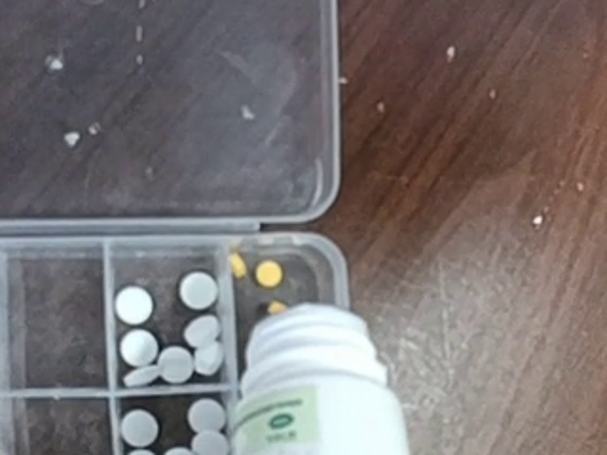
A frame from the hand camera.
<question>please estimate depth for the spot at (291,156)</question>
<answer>159 mm</answer>
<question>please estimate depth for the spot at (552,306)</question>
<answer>169 mm</answer>
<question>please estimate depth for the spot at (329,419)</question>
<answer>91 mm</answer>
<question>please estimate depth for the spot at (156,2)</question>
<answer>159 mm</answer>
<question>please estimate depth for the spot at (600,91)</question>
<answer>191 mm</answer>
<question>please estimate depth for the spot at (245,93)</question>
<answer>160 mm</answer>
